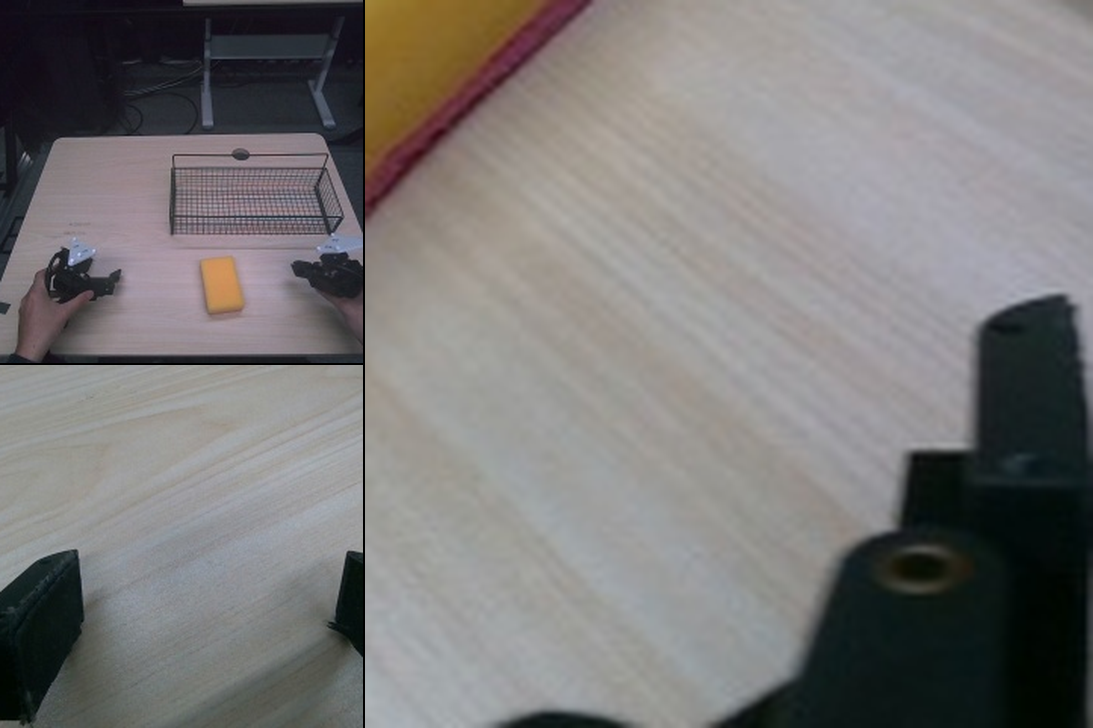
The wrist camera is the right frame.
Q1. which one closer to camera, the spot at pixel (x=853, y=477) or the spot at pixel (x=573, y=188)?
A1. the spot at pixel (x=853, y=477)

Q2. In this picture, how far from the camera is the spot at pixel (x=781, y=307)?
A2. 15.8 centimeters

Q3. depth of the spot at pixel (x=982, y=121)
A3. 16.1 centimeters

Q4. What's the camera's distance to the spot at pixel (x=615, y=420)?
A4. 15.9 centimeters

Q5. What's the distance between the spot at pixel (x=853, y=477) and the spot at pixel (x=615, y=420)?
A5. 3.4 centimeters

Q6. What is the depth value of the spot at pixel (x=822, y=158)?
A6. 16.7 centimeters

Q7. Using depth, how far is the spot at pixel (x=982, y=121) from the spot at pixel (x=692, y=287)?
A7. 4.8 centimeters

